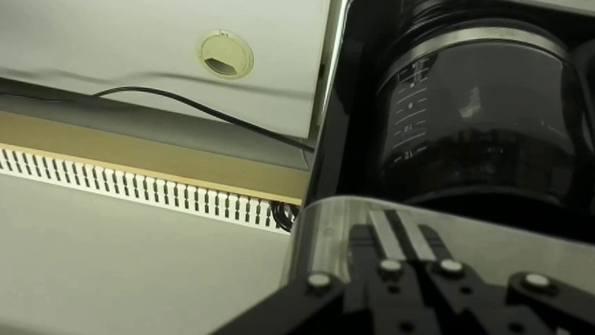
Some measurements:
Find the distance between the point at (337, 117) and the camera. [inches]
about 13.6 inches
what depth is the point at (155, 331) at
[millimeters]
about 530 millimeters
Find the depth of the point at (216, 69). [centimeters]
about 69.0 centimeters
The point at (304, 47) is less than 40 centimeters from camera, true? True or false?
false
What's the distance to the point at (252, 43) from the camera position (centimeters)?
about 65.1 centimeters
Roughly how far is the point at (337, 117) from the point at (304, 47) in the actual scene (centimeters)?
about 31.9 centimeters
